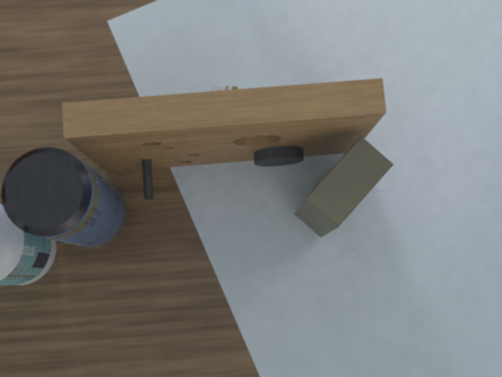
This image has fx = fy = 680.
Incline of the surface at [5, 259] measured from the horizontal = 60 deg
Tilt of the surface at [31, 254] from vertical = 0 deg
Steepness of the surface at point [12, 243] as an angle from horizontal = 60 deg
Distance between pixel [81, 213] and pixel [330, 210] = 153 millimeters
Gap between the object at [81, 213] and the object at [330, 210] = 129 millimeters
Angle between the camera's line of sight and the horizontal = 82 deg
